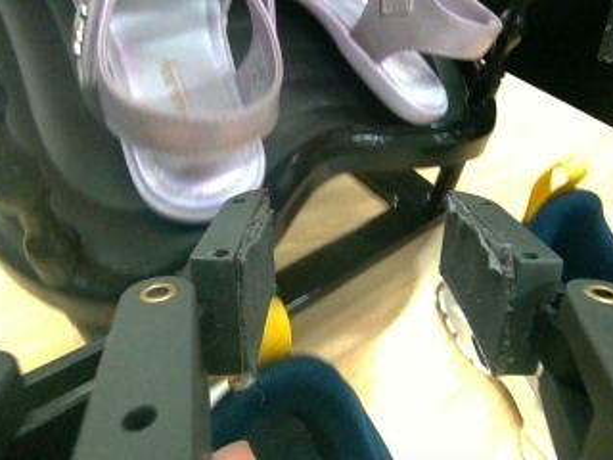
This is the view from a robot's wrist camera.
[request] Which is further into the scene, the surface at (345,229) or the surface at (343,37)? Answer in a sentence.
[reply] As for the surface at (345,229) and the surface at (343,37), the farther away is the surface at (345,229).
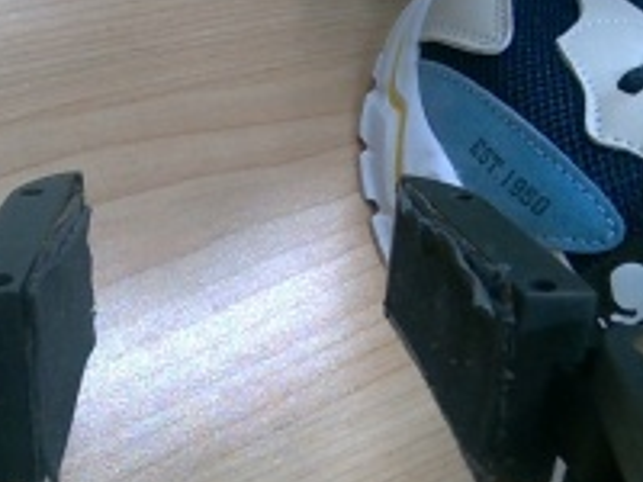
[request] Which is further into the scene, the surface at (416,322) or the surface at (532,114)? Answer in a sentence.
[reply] As for the surface at (416,322) and the surface at (532,114), the farther away is the surface at (532,114).
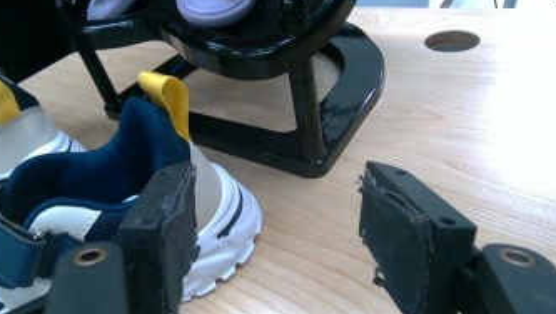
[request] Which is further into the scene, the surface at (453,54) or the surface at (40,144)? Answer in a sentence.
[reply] As for the surface at (453,54) and the surface at (40,144), the farther away is the surface at (453,54).
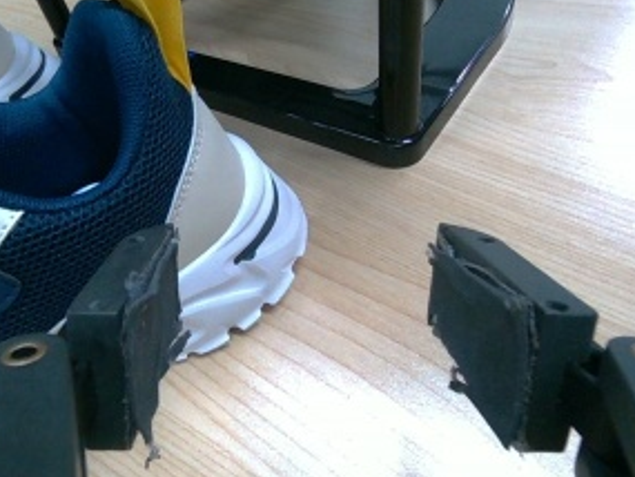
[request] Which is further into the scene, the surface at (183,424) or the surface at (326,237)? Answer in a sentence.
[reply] As for the surface at (183,424) and the surface at (326,237), the farther away is the surface at (326,237).
